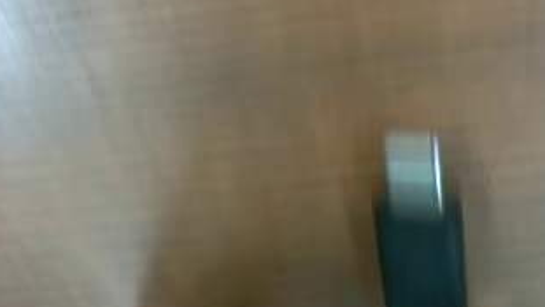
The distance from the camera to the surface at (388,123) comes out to 8 cm.
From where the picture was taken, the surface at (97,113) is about 8 cm away.
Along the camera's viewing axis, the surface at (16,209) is 9 cm out.
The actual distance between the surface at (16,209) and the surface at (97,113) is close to 2 cm.
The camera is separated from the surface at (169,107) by 8 cm.
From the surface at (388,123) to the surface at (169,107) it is 3 cm.
